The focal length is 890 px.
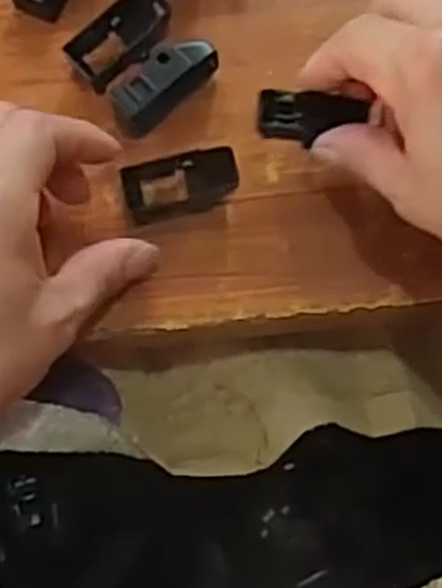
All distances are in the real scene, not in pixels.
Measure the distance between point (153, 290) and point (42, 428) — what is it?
0.273 ft

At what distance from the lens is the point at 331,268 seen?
0.397m

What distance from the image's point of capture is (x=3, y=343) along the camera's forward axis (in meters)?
0.330

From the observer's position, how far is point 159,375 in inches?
18.54

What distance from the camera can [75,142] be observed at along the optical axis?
0.361 metres

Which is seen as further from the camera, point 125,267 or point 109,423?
point 109,423

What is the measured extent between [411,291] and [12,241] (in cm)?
17.3

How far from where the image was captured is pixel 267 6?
0.430m

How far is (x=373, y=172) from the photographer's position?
0.353 meters

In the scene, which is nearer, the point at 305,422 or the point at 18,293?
the point at 18,293

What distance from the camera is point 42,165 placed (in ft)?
1.127

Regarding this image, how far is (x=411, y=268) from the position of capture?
393mm

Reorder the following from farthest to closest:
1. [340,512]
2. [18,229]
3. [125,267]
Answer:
[340,512] > [125,267] > [18,229]

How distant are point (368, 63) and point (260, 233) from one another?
0.102 meters

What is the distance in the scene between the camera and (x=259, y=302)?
1.294 ft

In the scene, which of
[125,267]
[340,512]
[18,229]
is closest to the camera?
[18,229]

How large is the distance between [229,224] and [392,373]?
0.123 m

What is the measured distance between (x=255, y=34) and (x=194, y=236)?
0.102m

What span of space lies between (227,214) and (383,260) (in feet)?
0.239

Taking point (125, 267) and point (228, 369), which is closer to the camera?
point (125, 267)

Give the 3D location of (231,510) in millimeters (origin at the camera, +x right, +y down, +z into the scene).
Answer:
(5, 112, 451)

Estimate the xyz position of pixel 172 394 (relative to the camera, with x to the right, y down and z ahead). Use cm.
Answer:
(-2.5, 5.3, 46.5)

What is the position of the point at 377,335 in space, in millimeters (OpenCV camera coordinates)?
(81, 22, 461)
